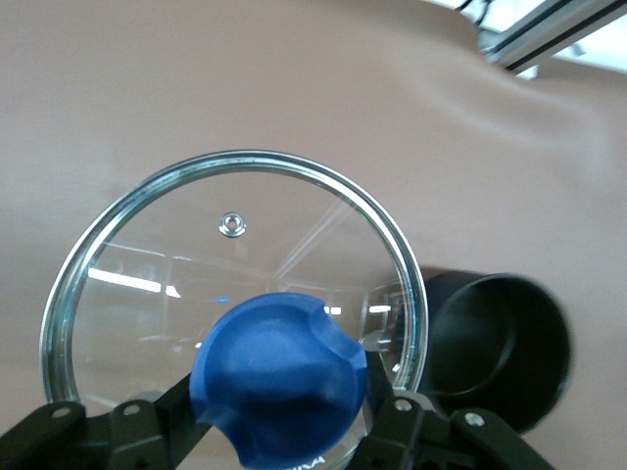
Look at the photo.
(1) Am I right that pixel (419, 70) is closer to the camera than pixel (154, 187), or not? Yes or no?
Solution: No
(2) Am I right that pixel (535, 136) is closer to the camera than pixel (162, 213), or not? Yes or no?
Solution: No
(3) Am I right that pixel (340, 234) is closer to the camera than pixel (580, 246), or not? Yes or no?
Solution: Yes
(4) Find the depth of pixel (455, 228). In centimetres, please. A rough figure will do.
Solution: Roughly 46 cm from the viewpoint.
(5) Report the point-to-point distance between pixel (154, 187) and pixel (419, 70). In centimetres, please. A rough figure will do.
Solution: Best guess: 38 cm.
